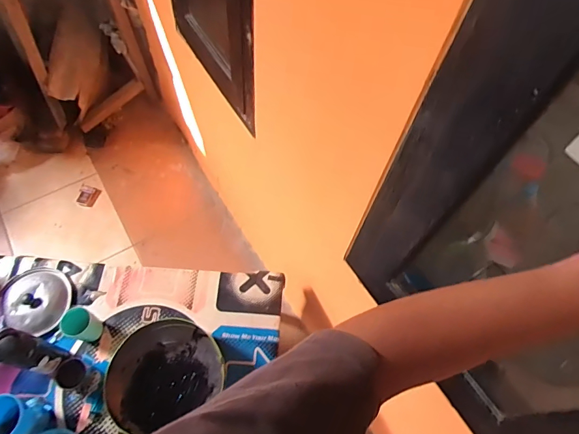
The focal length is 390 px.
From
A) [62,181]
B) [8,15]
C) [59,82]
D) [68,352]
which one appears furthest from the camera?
[62,181]

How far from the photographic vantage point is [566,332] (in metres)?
0.315

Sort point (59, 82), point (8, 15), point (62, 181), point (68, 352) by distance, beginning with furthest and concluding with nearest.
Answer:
point (62, 181), point (59, 82), point (8, 15), point (68, 352)

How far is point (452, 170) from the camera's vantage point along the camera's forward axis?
0.464m

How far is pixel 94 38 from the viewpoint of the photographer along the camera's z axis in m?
1.717

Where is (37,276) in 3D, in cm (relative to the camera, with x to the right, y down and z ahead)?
(-68.6, 16.3, 106.2)

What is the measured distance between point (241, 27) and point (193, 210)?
41.74 inches

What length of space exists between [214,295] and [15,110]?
1.333 metres

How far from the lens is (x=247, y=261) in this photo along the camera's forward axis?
1.672 m

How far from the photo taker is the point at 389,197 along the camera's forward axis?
603 mm

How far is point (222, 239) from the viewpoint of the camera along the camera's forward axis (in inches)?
66.11

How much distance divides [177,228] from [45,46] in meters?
0.937

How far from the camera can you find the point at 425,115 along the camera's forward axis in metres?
0.461

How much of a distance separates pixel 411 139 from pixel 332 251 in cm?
78.8

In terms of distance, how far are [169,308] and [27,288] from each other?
37.8cm

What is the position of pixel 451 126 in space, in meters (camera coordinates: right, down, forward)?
(0.178, -0.100, 0.436)

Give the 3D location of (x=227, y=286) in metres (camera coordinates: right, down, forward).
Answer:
(-0.173, 0.193, 1.088)

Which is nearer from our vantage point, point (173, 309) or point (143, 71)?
point (173, 309)

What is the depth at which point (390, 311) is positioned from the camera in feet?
1.137

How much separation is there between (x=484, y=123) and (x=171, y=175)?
1.549 meters

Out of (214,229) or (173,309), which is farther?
(214,229)

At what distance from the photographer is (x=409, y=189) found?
0.548 metres
